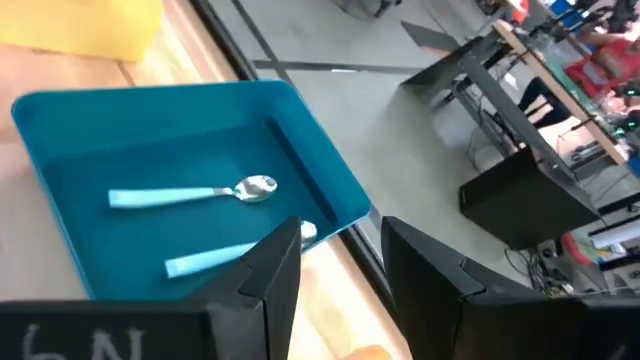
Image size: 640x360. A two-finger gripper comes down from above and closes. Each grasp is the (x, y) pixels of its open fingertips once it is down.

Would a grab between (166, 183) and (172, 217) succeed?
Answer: Yes

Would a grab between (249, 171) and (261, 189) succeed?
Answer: No

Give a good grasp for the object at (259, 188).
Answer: [[199, 183], [204, 212]]

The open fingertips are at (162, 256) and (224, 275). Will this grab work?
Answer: No

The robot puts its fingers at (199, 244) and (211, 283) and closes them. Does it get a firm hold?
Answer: Yes

